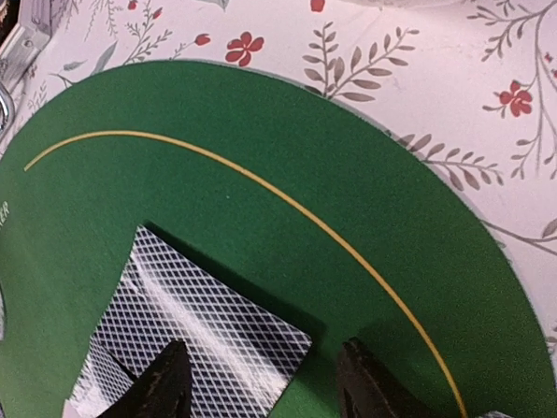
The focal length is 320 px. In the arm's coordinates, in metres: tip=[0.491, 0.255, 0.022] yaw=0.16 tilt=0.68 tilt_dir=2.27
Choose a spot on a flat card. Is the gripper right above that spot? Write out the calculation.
Flat card: pixel (202, 344)
Where the gripper would land: (274, 345)
Gap right in the picture ≈ -0.030 m
Gap up in the picture ≈ -0.004 m
Picture right, in the arm's axes = (cos(yaw), sin(yaw)) = (cos(0.16), sin(0.16)) = (0.987, 0.159)
Picture up, in the arm's axes = (-sin(yaw), cos(yaw)) = (-0.159, 0.987)
Move = gap right × picture right + gap up × picture up = -0.030 × (0.987, 0.159) + (-0.004) × (-0.159, 0.987) = (-0.029, -0.009) m
New position = tip + move = (0.491, 0.255) + (-0.029, -0.009) = (0.462, 0.246) m
Distance to move = √((-0.029)² + (-0.009)²) = 0.030 m
Lined up (within 0.02 m)? 0.030 ≥ 0.02, so no
